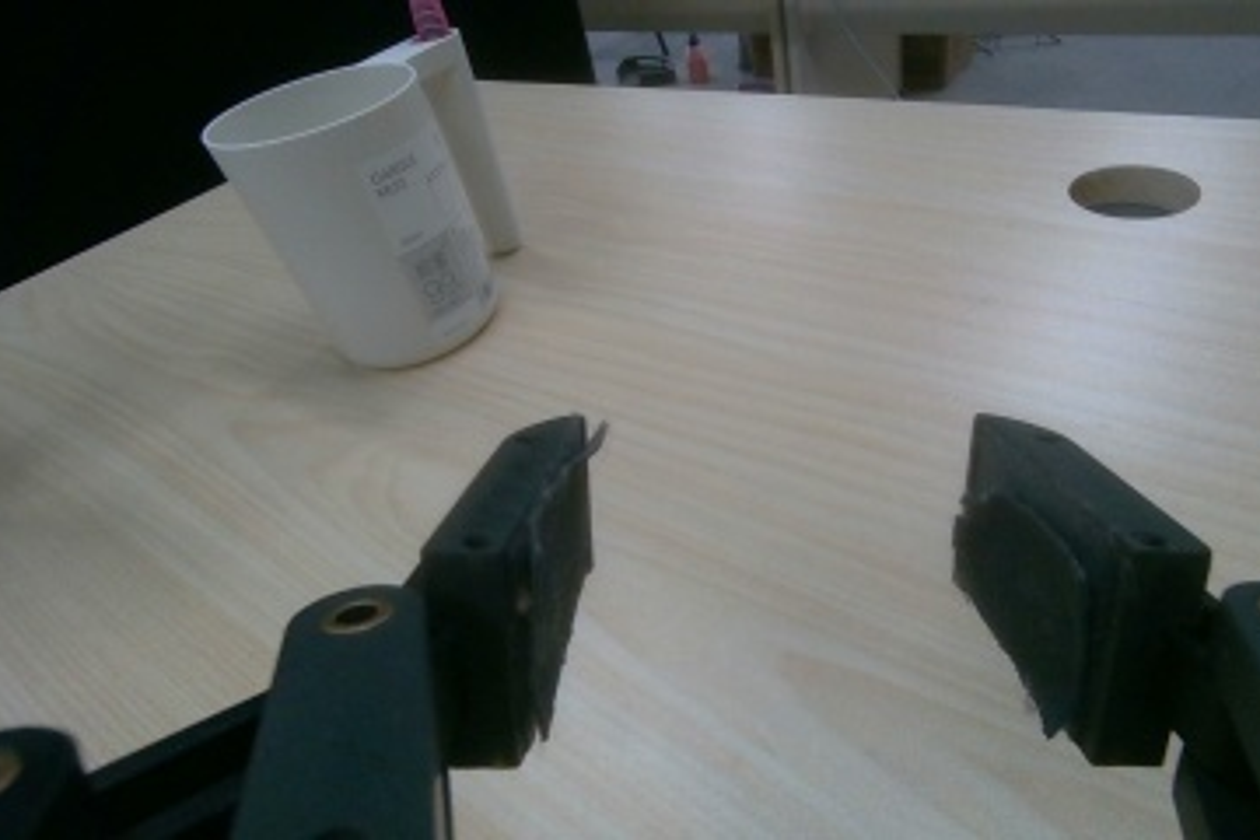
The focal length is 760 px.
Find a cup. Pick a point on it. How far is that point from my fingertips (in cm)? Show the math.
Where the fingertips would meet: at (769, 464), depth ≈ 11.2 cm
Cup: at (330, 155), depth ≈ 24.8 cm
Ahead = object depth - fingertip depth = 24.8 - 11.2 = 13.6 cm
Right of the fingertips ≈ -13.3 cm
Down from the fingertips ≈ -9.3 cm
Distance = √(ahead² + right² + down²) = √(13.6² + (-13.3)² + (-9.3)²) = 21.2 cm
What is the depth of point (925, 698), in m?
0.173
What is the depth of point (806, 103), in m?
0.461
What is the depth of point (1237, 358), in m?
0.238
